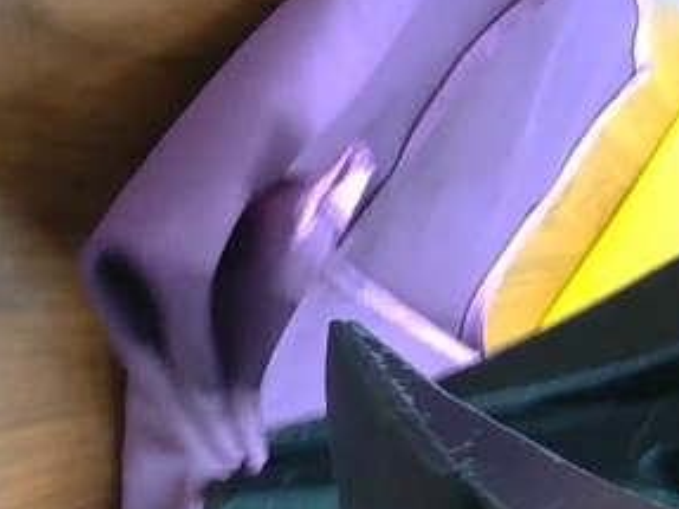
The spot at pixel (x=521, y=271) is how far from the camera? 48.2 centimeters
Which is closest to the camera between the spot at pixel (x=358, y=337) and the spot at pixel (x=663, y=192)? the spot at pixel (x=358, y=337)
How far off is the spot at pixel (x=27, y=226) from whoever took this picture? 14.4 centimeters
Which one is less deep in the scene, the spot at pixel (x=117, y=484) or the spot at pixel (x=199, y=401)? the spot at pixel (x=199, y=401)
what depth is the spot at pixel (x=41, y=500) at 20.1 centimeters
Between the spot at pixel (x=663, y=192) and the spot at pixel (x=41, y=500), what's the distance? 48.7 centimeters
